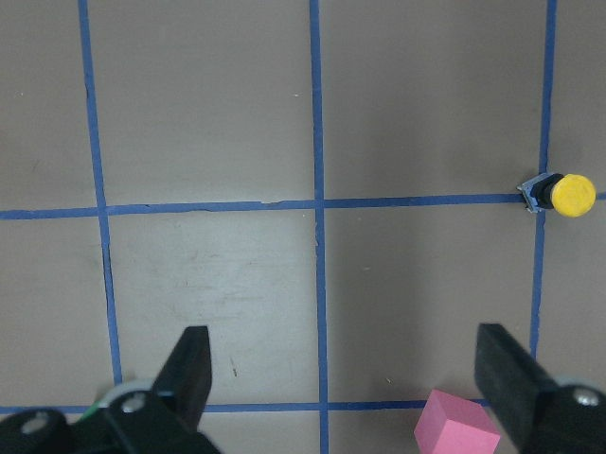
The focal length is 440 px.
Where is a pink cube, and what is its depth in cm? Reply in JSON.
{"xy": [455, 426], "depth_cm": 45.5}
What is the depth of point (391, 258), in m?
0.49
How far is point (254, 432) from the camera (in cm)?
52.5
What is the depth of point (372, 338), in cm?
50.5
